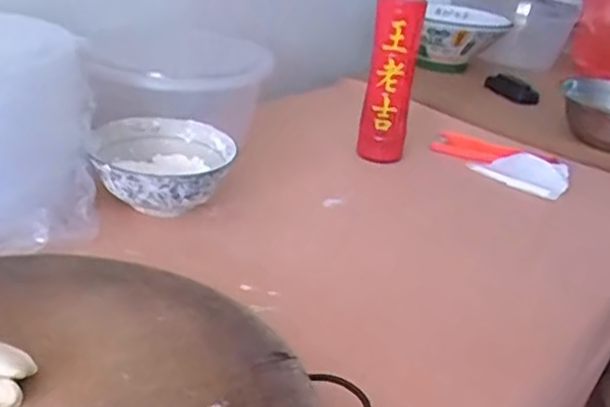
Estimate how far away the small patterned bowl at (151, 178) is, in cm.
66.3
